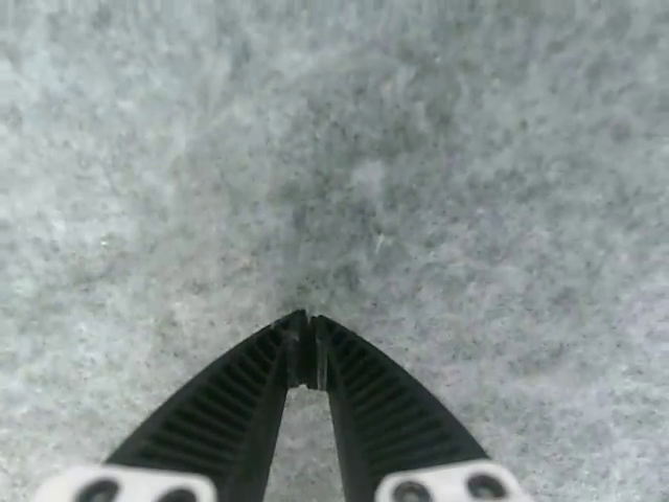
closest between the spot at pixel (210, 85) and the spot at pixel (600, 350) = spot at pixel (210, 85)
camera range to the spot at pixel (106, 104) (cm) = 11.1
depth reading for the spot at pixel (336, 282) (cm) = 12.6
